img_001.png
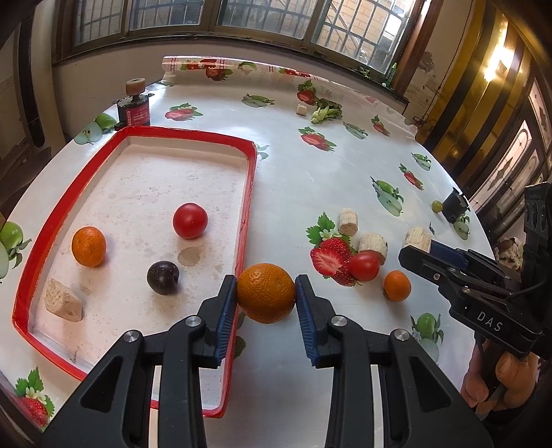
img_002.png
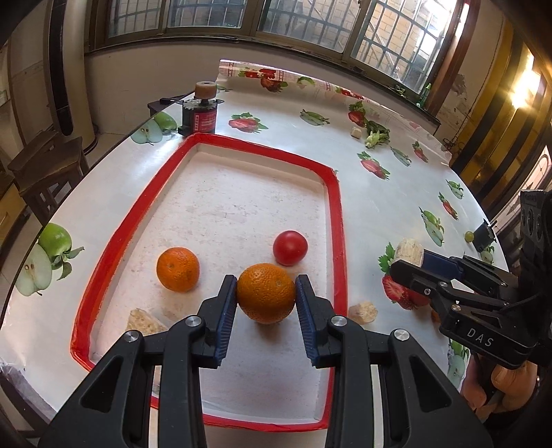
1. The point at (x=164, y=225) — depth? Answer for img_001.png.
7.7 inches
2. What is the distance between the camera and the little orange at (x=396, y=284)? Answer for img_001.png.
7.4 inches
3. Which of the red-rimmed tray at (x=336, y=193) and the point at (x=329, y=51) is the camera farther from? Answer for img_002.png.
the point at (x=329, y=51)
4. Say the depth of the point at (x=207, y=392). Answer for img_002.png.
4.8 inches
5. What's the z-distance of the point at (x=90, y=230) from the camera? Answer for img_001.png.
5.5 inches
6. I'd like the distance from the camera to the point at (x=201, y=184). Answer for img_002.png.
9.7 inches
